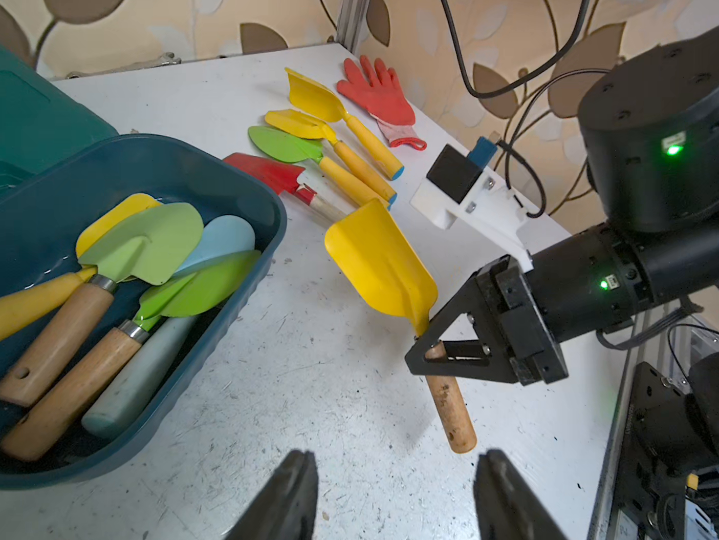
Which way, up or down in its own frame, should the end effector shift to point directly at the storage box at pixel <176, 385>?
Down.
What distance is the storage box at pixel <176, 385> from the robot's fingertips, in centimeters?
~17.8cm.
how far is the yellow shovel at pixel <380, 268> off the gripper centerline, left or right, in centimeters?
Left 1.2cm.
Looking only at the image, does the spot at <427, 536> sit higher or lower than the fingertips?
Lower.
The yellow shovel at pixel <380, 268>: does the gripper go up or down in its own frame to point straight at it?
Down.
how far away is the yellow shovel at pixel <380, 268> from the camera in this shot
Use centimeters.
~24.8cm.
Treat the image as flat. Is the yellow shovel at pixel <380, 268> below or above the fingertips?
Above.
